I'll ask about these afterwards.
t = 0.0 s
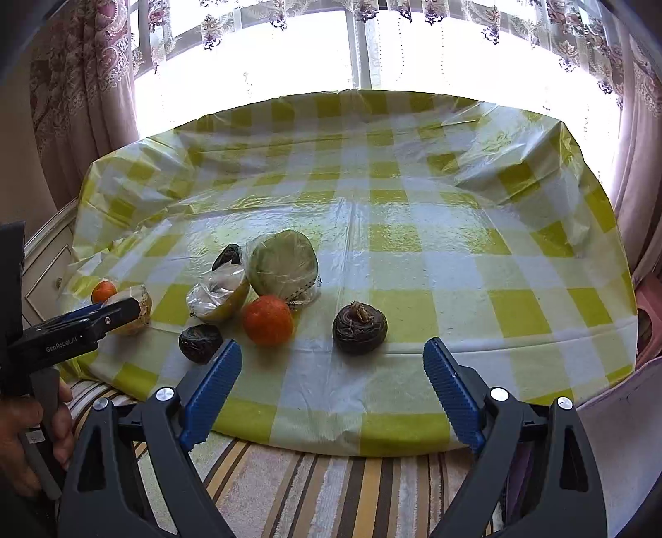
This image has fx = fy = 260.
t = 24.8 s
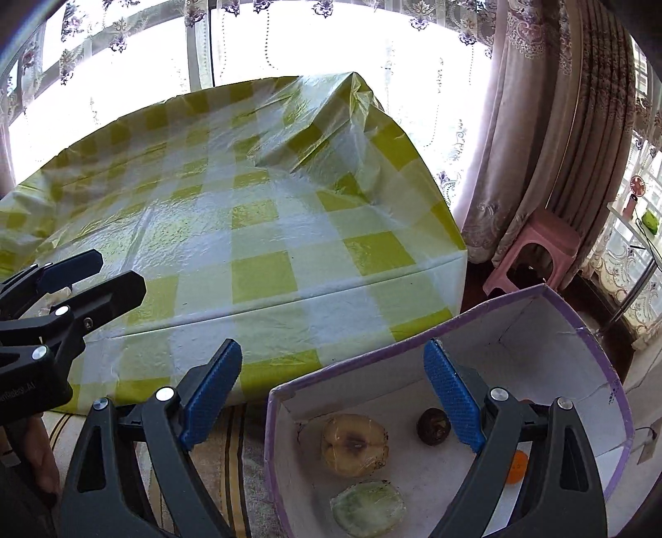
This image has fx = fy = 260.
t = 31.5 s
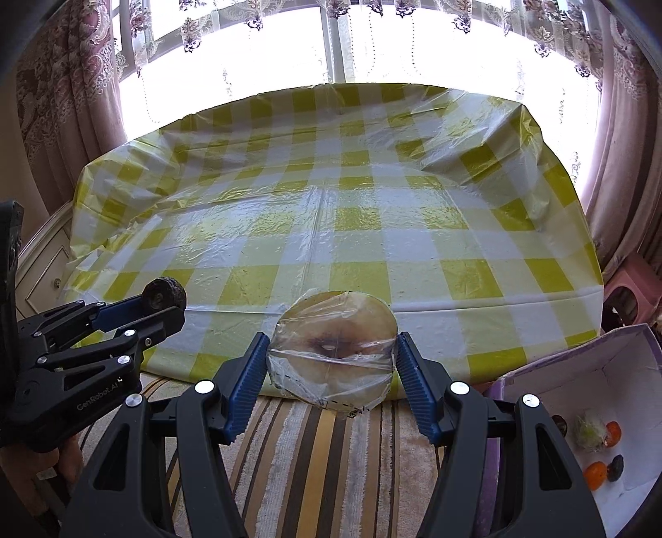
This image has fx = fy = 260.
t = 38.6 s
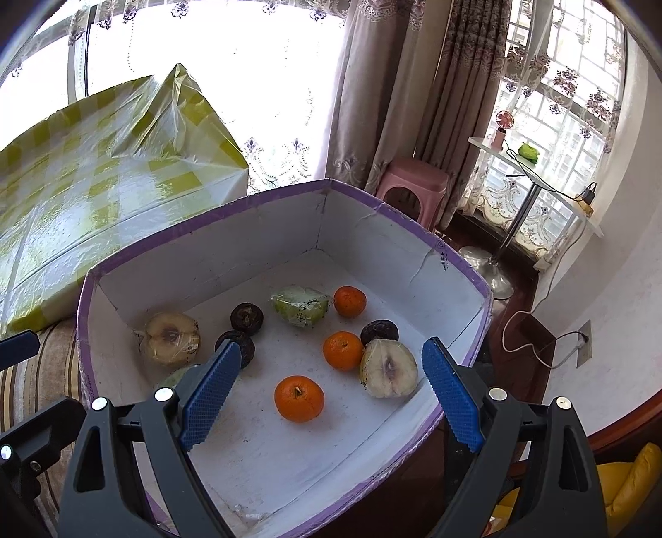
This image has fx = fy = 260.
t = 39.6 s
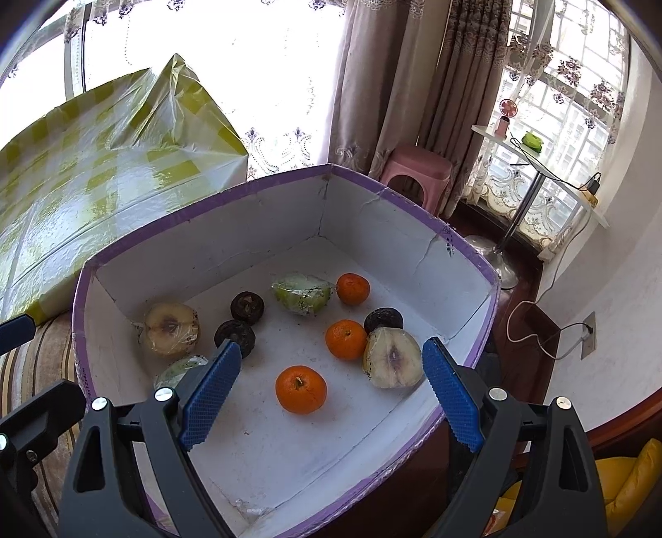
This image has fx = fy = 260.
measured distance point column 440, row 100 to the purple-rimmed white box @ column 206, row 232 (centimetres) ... 142.7
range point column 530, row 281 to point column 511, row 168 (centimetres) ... 72.9
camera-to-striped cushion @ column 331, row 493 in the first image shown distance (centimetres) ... 10.6
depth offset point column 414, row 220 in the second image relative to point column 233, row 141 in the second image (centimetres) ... -17.2
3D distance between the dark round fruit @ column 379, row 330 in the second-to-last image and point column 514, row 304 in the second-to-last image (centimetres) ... 136.9
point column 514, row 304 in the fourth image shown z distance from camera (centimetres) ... 119.4
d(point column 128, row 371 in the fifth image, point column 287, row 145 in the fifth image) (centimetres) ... 107.4
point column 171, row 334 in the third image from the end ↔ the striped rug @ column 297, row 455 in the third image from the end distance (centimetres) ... 11.5
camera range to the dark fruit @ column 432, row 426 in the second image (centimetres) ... 20.4
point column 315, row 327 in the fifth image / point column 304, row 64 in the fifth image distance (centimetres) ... 98.6
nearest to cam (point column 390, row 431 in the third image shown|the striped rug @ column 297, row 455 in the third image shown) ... striped rug @ column 297, row 455 in the third image shown
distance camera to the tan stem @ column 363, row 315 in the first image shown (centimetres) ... 17.4
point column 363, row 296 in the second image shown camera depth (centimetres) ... 20.8
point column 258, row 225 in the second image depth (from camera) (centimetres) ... 27.9
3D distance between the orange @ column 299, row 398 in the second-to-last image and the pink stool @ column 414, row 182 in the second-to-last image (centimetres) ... 103.6
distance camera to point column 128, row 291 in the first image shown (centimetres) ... 20.8
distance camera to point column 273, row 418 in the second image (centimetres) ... 13.3
